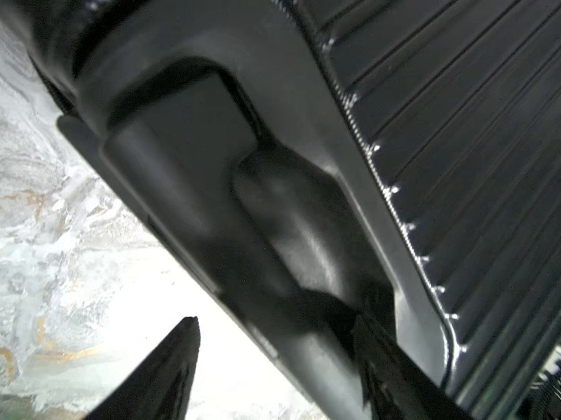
> The point at (x=180, y=147) is less than 2.9 cm from camera, true?
(A) Yes
(B) No
(B) No
> What's the distance to the point at (x=212, y=46) from the camera position?
(A) 6.3 cm
(B) 10.7 cm
(C) 18.0 cm
(A) 6.3 cm
> Out of the point at (x=285, y=388) and the point at (x=106, y=224), which is closer in?
(A) the point at (x=106, y=224)
(B) the point at (x=285, y=388)
(A) the point at (x=106, y=224)
> Give the depth of the point at (x=215, y=230) relative to the camera.
(A) 7.5 cm
(B) 15.9 cm
(A) 7.5 cm
> depth of the point at (x=20, y=401)
(A) 14.1 cm
(B) 21.8 cm
(B) 21.8 cm
> Quick one: depth of the point at (x=538, y=20)?
(A) 11.4 cm
(B) 18.1 cm
(A) 11.4 cm
> What distance separates the point at (x=180, y=147) from the point at (x=538, y=20)?
(A) 12.5 cm
(B) 18.0 cm
(C) 8.8 cm
(B) 18.0 cm
> How far is the point at (x=215, y=230) away from the point at (x=106, y=224)?
(A) 21.7 cm
(B) 39.3 cm
(C) 11.9 cm
(D) 6.6 cm
(A) 21.7 cm
